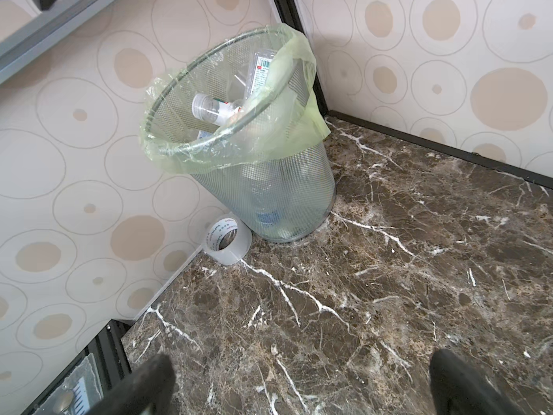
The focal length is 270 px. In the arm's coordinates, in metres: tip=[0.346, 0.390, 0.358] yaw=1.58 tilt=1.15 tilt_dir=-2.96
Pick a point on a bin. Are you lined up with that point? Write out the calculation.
Bin: pixel (292, 193)
Spot straight below the gripper: (391, 412)
Error right in the image ≈ -0.091 m
Error up in the image ≈ 0.281 m
Image right, in the arm's axes = (cos(yaw), sin(yaw)) = (cos(1.58), sin(1.58)) = (-0.009, 1.000)
Image up, in the arm's axes = (-sin(yaw), cos(yaw)) = (-1.000, -0.009)
Move = error right * image right + error up * image up = -0.091 * (-0.009, 1.000) + 0.281 * (-1.000, -0.009) = (-0.280, -0.094) m
Goal = tip + move = (0.346, 0.390) + (-0.280, -0.094) = (0.066, 0.296) m
Length of the move = sqrt((-0.280)^2 + (-0.094)^2) = 0.295 m
Lined up (within 0.02 m)? 0.295 >= 0.02, so no
